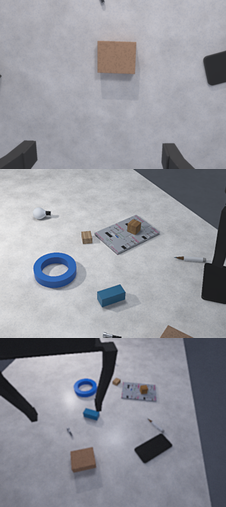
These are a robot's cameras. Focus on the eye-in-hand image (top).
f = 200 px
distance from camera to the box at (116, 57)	42.7 cm
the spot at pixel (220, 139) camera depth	47.9 cm
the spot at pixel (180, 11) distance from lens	42.6 cm
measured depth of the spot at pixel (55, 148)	52.9 cm
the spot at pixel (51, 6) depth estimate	45.2 cm
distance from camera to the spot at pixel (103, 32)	45.3 cm
